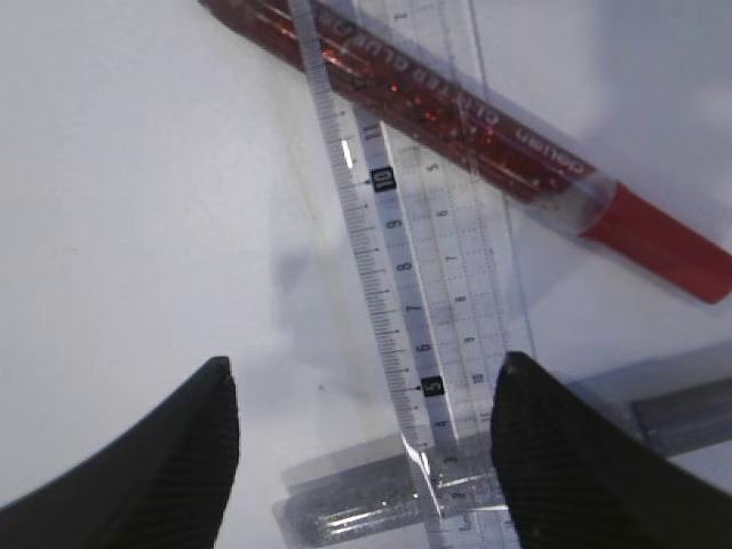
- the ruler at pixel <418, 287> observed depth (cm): 12.6
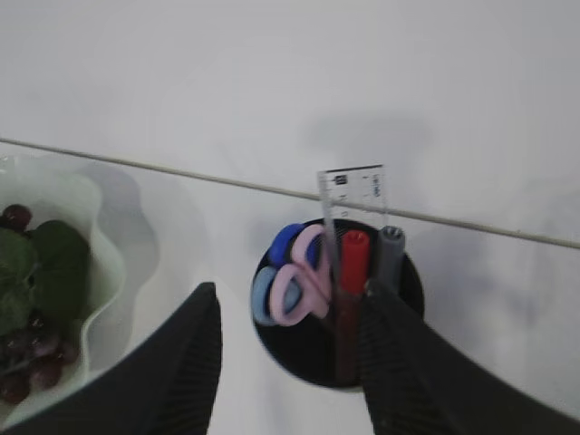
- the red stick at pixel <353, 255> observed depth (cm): 20.6
